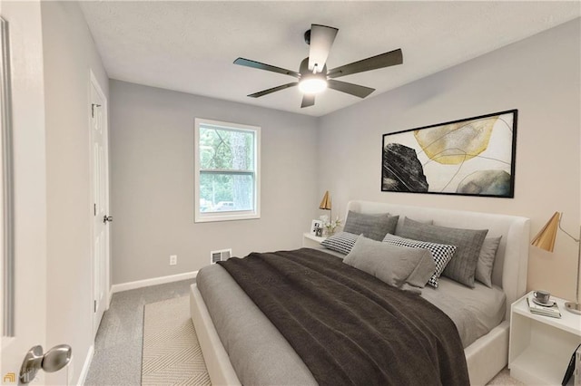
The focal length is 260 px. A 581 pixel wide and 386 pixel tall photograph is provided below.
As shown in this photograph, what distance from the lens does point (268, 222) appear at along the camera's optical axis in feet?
13.8

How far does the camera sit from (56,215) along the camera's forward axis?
1330mm

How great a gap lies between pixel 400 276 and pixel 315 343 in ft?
3.18

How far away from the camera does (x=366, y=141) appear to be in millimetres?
3645

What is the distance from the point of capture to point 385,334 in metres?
1.33

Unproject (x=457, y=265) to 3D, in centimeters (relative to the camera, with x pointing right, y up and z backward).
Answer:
(136, -58, -211)

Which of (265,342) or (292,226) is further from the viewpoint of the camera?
(292,226)

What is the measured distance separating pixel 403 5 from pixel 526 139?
1488 millimetres

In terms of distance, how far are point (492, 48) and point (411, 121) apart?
37.1 inches

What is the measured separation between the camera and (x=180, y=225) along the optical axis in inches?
138

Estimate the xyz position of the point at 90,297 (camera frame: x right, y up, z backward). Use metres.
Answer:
(-1.54, -0.81, -2.01)

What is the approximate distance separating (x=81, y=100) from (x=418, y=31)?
250cm

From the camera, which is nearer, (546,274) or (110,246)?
(546,274)

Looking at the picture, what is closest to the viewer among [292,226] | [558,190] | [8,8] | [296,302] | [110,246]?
[8,8]

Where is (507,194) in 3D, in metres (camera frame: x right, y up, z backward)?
(1.87, -0.01, -2.25)

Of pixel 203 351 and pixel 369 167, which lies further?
pixel 369 167

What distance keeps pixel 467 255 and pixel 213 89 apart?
10.6ft

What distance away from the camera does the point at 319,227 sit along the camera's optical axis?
3906 millimetres

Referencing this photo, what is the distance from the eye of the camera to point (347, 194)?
399cm

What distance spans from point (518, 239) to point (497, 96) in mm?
1252

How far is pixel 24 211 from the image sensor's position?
574mm

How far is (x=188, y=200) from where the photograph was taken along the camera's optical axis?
3.54 metres

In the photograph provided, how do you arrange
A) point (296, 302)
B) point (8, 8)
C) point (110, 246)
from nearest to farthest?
point (8, 8) → point (296, 302) → point (110, 246)
